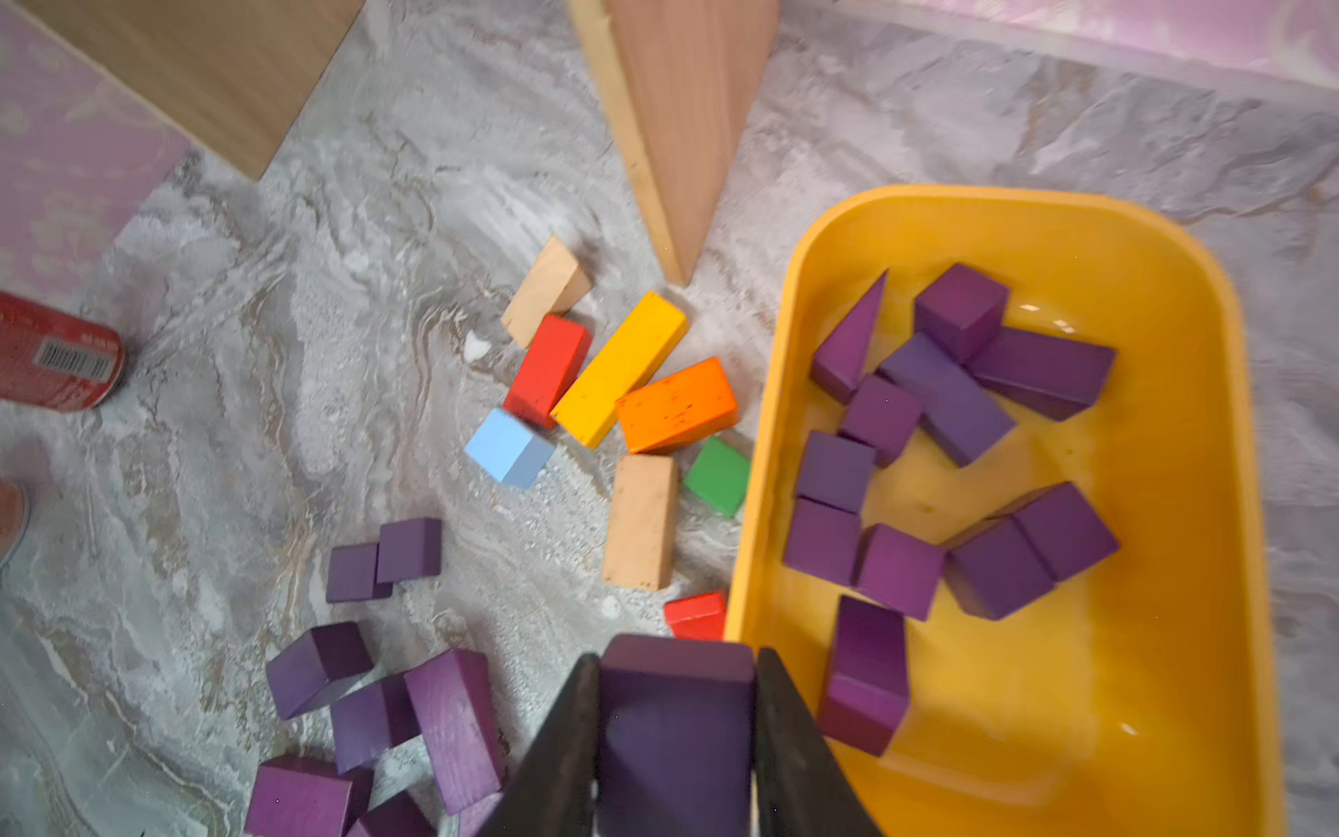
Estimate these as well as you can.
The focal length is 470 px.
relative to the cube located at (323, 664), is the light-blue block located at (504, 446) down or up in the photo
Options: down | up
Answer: up
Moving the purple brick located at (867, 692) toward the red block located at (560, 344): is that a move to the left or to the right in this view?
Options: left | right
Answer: left
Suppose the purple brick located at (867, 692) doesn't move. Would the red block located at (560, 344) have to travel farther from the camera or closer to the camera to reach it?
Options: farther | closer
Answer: closer
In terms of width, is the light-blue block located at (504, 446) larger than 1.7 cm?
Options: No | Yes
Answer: Yes
